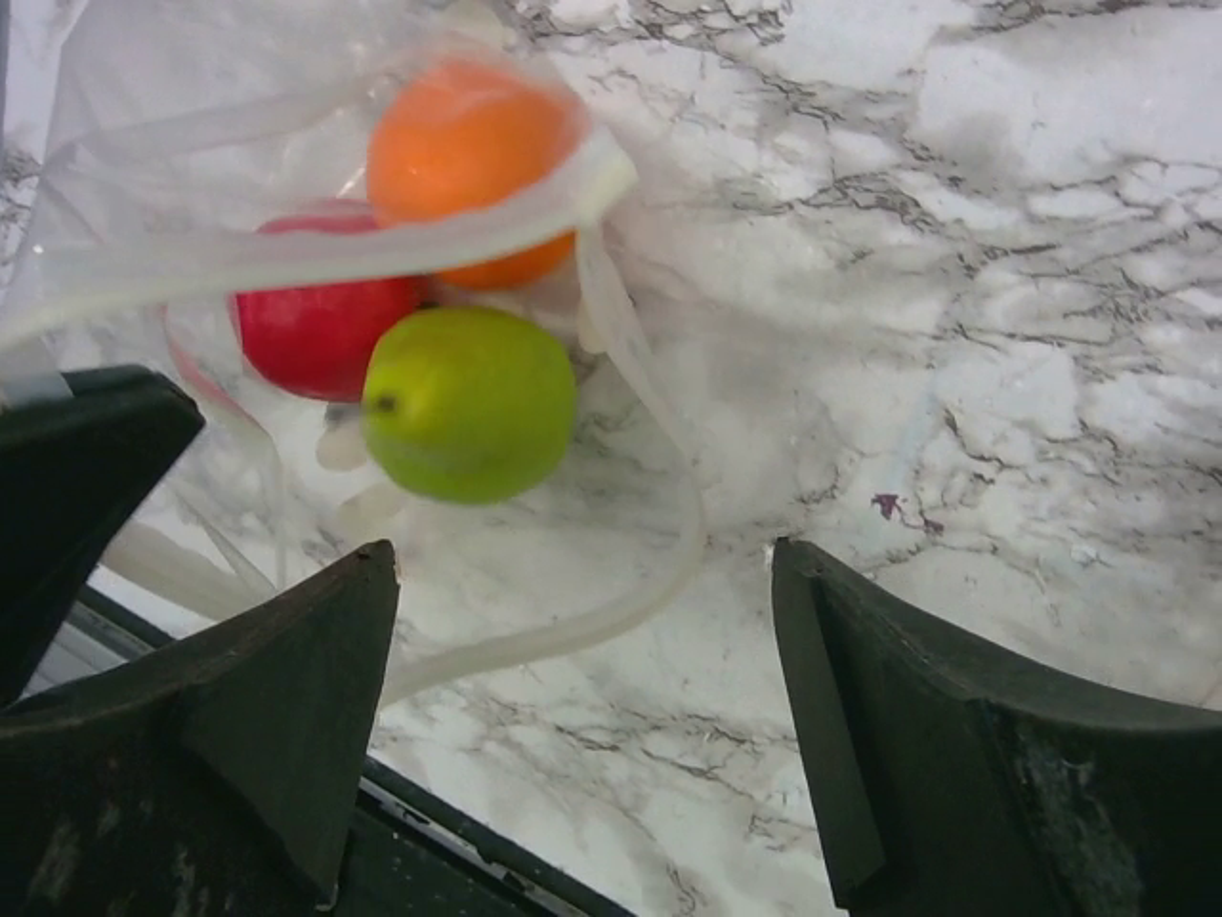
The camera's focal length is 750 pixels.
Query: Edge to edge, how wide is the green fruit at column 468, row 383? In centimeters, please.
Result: approximately 7.0 centimeters
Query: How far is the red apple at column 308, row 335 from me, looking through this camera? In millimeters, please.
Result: approximately 248 millimeters
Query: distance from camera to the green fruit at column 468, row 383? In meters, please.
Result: approximately 0.225 meters
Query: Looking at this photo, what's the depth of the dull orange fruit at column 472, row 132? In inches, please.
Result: approximately 9.2 inches
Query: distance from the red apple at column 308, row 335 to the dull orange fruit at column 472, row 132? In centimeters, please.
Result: approximately 8.5 centimeters
